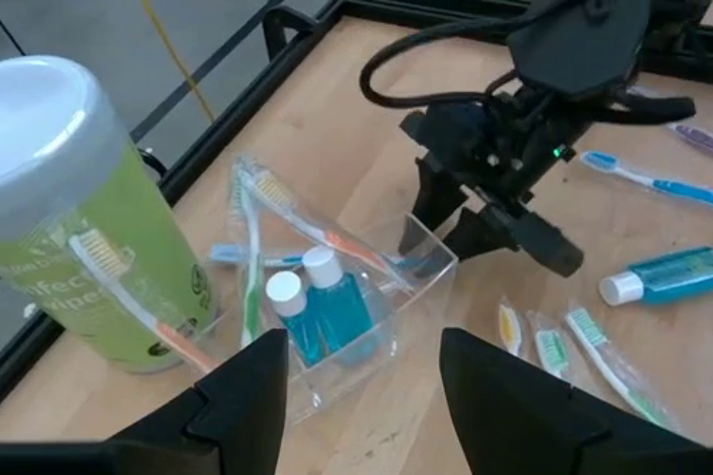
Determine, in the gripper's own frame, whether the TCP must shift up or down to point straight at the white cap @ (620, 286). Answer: Down
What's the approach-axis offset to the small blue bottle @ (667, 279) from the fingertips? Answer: 0.226 m
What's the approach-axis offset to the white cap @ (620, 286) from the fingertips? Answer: 0.222 m
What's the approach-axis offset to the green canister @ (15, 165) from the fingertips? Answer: 0.107 m
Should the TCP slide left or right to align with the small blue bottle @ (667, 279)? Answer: Right
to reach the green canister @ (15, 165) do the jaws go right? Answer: No
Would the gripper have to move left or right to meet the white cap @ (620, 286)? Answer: Right
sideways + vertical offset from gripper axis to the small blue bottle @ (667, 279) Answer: 0.251 m to the right, 0.074 m down
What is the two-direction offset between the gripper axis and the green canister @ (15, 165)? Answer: 0.144 m to the left, 0.026 m up
